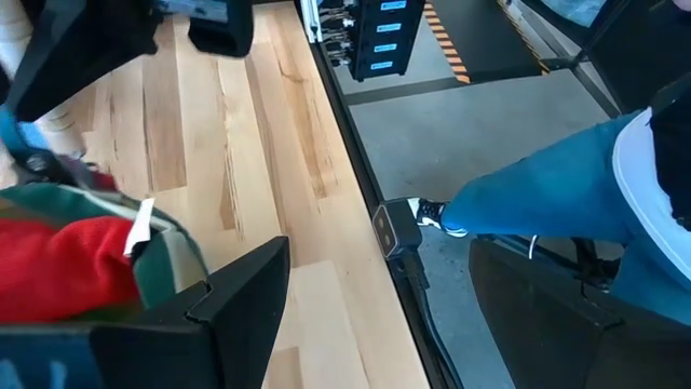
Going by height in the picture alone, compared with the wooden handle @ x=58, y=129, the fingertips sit lower.
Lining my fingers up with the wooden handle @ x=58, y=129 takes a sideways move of 15.9 cm to the left.
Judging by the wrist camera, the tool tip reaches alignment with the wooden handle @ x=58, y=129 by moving up.
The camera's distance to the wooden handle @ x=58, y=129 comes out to 17.7 cm.
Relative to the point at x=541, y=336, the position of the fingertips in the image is higher.
